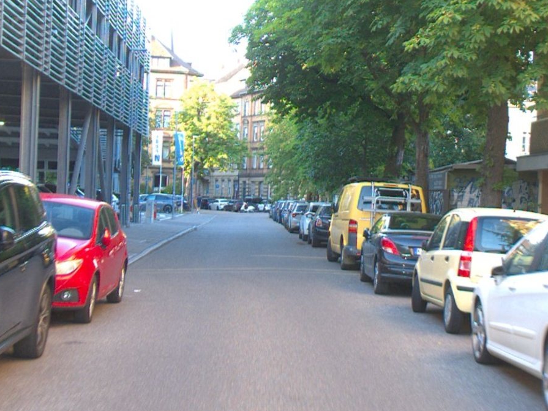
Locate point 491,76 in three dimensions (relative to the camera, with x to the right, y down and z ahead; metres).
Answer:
(3.97, -2.25, 18.01)

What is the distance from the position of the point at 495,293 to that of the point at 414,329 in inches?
110

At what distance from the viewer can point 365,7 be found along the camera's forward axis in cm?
2213

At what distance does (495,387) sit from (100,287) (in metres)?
5.83

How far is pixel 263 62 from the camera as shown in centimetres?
3704

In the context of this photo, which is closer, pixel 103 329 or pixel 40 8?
pixel 103 329

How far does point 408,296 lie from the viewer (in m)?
16.6

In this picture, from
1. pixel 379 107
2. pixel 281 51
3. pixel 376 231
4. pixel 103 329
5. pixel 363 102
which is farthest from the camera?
pixel 379 107

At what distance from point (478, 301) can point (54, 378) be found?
14.6ft

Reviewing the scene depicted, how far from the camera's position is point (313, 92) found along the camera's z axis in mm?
43235

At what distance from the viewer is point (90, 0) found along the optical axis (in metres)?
36.4

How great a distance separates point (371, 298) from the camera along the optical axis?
1571 cm

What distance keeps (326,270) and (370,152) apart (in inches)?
1166

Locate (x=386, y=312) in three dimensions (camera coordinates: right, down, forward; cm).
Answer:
(160, 145, 1405)

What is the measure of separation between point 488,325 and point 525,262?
1.16 m

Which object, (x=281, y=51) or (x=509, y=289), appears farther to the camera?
(x=281, y=51)

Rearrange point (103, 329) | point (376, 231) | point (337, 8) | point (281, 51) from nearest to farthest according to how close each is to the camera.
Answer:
point (103, 329) < point (376, 231) < point (337, 8) < point (281, 51)

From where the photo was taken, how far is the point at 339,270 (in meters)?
21.5

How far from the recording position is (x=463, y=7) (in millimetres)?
17094

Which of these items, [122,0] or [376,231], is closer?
[376,231]

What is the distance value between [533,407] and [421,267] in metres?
6.95

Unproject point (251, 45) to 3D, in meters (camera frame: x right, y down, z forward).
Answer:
(-0.87, -5.96, 38.49)

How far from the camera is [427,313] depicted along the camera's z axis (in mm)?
14215
